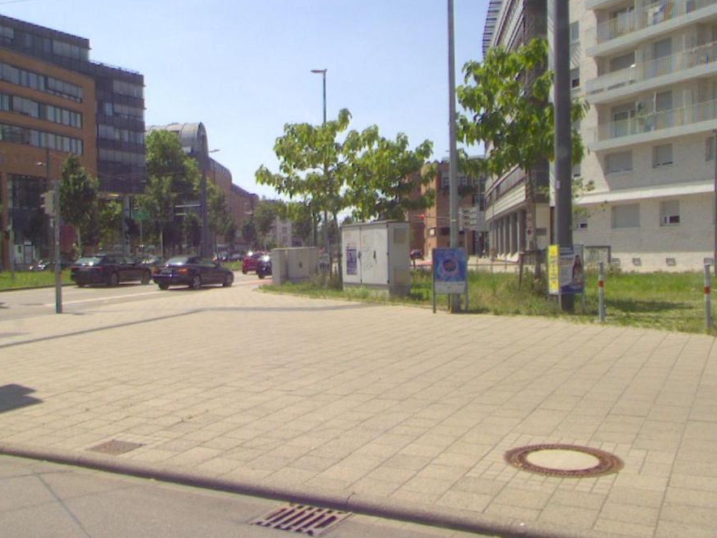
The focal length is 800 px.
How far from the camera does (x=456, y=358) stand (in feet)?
33.3

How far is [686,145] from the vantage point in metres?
44.6

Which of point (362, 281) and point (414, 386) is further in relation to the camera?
point (362, 281)

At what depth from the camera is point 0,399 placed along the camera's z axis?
8.10m

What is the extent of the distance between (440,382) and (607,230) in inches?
1751

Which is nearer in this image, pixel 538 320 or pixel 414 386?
pixel 414 386

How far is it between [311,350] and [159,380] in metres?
2.64

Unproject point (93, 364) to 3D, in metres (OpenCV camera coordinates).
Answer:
(-3.54, 1.23, 10.30)

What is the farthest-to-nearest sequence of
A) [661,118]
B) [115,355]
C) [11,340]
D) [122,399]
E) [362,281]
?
[661,118], [362,281], [11,340], [115,355], [122,399]

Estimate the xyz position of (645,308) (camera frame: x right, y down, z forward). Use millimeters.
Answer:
(5562, 748, 16434)

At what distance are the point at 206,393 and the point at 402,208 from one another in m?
27.8

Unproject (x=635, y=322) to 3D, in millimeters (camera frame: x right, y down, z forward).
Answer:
(4485, 851, 13696)

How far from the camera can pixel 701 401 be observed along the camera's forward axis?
24.8 ft

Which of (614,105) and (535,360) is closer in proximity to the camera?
(535,360)

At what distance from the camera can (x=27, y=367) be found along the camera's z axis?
33.6ft

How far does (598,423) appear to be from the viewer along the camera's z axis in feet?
22.2

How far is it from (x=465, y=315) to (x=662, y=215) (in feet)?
114

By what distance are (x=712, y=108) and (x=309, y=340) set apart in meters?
37.8

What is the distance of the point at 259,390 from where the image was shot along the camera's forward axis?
8.25 meters

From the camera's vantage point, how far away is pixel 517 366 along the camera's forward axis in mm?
9445

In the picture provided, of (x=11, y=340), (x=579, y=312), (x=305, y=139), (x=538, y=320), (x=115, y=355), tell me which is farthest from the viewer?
(x=305, y=139)

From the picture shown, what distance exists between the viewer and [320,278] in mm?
27768

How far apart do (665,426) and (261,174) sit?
2125 cm
